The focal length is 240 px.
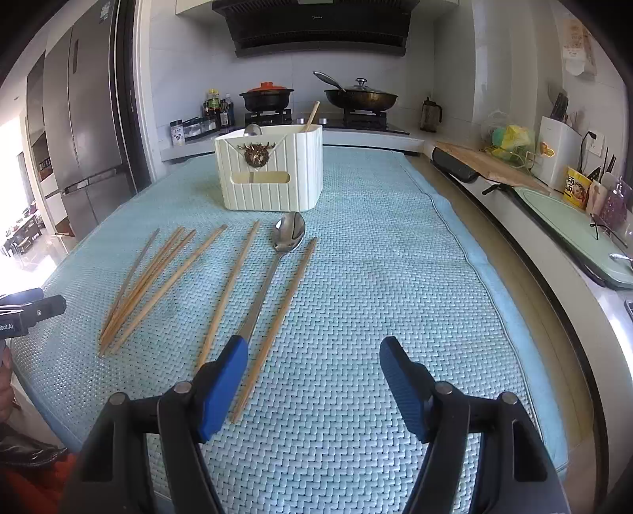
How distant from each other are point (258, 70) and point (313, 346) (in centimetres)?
144.1

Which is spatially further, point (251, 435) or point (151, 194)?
point (151, 194)

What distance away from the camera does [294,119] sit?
1.163 metres

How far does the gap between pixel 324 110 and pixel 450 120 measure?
26.38 inches

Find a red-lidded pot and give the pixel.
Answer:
(266,95)

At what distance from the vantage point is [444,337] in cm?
19.0

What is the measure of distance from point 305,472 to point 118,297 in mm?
283

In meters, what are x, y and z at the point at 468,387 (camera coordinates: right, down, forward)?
(0.124, 0.091, 0.149)

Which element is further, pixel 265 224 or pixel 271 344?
pixel 265 224

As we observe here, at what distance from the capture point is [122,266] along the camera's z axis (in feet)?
0.923

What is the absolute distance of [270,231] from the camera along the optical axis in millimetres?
321

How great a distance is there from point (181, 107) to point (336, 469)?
1.311 meters

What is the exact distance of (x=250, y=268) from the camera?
270mm

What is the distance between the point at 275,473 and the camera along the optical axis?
0.111 m

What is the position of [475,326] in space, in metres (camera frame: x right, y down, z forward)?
(0.159, 0.051, 0.195)

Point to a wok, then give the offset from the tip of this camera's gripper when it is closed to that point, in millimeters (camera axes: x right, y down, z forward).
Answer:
(359,97), offset (183, -724, 624)

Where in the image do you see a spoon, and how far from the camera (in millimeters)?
[252, 129], 387 millimeters

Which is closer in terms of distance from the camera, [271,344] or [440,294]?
[271,344]

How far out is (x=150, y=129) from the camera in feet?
2.202

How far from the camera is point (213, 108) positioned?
1.002 metres

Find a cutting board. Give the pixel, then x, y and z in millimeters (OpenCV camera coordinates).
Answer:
(486, 164), at (395, -248, 407)

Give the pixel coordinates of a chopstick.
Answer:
(311,116)
